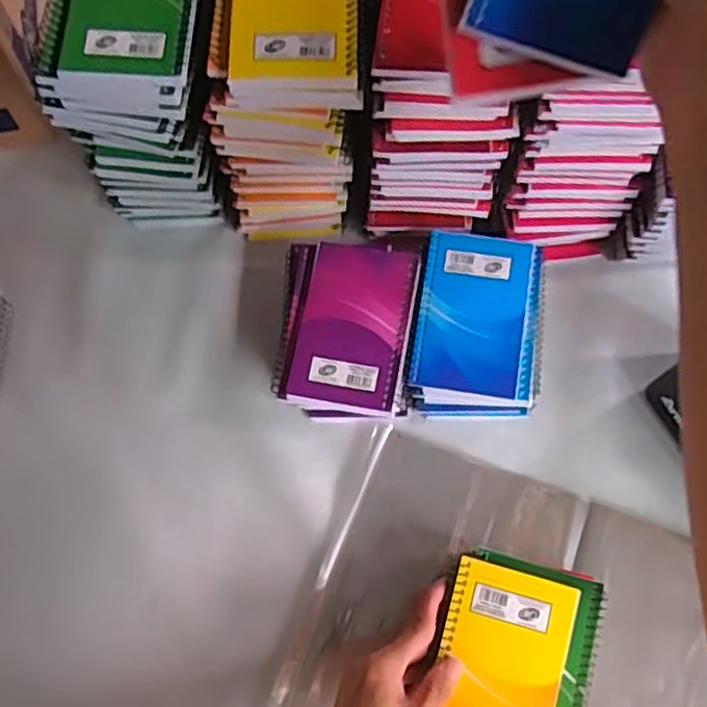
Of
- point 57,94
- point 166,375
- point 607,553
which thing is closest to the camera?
point 57,94

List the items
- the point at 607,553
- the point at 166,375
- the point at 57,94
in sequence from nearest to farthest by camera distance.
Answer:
the point at 57,94, the point at 607,553, the point at 166,375

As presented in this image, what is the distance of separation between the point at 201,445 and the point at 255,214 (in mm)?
201

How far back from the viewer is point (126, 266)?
0.603 metres

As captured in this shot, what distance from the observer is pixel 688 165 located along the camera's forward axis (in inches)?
11.54

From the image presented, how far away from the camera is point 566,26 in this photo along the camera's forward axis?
1.145ft

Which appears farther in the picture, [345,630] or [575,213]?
[575,213]

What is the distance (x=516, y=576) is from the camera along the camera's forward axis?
1.499ft

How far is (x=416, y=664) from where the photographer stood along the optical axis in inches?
17.04

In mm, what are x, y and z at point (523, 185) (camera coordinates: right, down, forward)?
(128, -125, 542)

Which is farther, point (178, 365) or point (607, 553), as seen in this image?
point (178, 365)

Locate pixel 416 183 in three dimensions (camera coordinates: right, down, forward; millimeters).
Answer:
(46, -125, 528)

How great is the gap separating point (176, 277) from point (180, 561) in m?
0.247

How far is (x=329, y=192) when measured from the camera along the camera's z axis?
0.569 meters

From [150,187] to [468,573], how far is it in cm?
40.2

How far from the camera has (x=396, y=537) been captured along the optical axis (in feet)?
1.661

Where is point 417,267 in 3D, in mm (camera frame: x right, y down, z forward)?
(50, -66, 551)

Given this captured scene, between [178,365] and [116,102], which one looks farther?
[178,365]

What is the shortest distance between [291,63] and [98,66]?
0.125 metres

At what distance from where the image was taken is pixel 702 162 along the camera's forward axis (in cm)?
28.5

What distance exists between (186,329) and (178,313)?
17 millimetres

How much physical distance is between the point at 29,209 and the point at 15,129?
71 mm

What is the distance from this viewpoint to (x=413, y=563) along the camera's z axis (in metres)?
0.502
